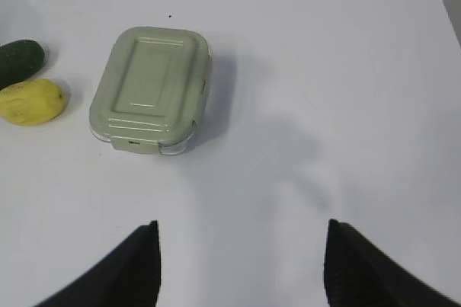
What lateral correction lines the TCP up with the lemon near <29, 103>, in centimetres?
left by 21.4

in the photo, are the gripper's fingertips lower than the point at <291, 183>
yes

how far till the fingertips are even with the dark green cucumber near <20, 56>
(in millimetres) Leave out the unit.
348

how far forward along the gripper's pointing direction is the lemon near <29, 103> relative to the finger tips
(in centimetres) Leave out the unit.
28.8

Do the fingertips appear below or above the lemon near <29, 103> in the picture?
below

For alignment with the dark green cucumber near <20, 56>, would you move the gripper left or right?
left

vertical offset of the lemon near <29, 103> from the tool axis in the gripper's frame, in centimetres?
down by 2.6

